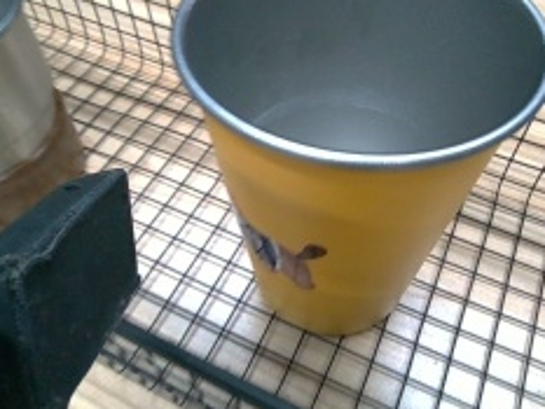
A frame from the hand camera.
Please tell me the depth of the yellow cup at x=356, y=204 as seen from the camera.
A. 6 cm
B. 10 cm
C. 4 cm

B.

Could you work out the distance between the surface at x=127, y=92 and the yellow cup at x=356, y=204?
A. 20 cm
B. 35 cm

A.

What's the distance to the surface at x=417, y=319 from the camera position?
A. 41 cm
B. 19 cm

B.

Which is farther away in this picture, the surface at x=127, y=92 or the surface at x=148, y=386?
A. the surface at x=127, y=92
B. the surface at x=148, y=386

A.

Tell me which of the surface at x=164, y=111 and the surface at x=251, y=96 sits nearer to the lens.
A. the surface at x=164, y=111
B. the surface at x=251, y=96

B.

